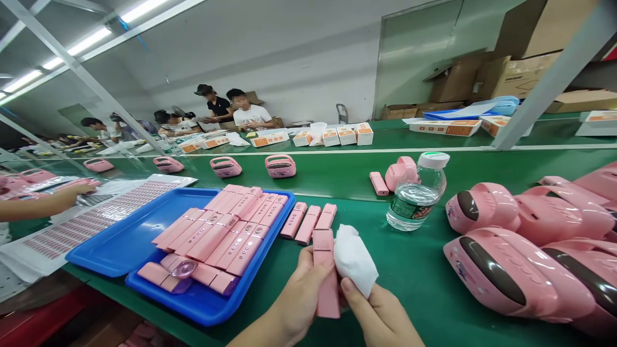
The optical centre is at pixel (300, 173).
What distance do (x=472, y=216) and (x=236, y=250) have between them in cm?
45.4

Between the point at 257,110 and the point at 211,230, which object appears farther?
the point at 257,110

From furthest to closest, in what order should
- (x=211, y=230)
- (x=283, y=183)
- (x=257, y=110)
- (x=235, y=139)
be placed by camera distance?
1. (x=257, y=110)
2. (x=235, y=139)
3. (x=283, y=183)
4. (x=211, y=230)

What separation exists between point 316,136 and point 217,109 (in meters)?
1.982

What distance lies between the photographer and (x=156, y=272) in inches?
11.52

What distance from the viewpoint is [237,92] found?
1.552m

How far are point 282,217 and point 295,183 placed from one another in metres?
0.280

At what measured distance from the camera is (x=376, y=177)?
0.485 m

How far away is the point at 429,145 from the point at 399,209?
3.044 ft

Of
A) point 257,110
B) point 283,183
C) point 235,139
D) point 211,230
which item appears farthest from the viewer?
point 257,110

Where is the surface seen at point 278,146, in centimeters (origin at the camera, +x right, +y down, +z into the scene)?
(-16.3, -26.6, 110.4)

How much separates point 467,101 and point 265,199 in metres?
3.063

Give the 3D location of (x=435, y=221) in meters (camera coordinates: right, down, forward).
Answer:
(0.305, 0.143, 0.341)

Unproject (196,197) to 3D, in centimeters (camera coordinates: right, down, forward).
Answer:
(-42.6, 12.7, 61.7)

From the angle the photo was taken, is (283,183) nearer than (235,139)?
Yes

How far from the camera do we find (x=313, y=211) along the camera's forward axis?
1.274 ft

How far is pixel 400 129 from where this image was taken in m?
0.969

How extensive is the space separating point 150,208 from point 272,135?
82.0 centimetres

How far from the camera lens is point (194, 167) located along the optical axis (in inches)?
50.34

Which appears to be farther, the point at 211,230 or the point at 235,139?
the point at 235,139

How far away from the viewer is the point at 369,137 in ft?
2.540

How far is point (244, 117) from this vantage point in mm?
1754

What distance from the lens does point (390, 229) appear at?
336 millimetres
